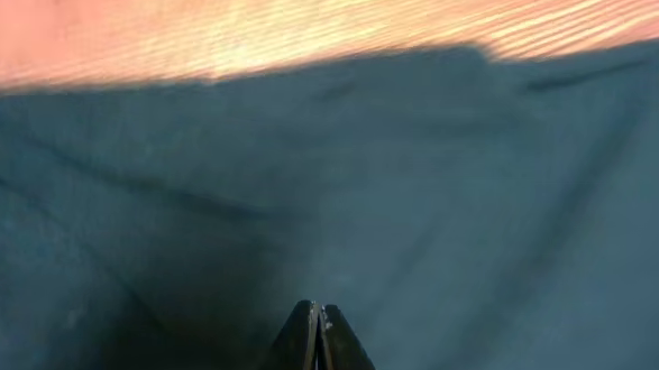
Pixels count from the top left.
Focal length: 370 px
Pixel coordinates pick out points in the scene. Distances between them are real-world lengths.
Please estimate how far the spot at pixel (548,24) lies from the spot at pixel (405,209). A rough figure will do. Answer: 14 cm
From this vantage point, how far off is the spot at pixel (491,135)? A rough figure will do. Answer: 18 cm
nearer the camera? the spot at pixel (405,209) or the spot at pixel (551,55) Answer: the spot at pixel (405,209)
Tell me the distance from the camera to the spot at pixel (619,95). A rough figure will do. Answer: 20 cm
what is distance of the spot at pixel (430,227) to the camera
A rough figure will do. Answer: 16 cm
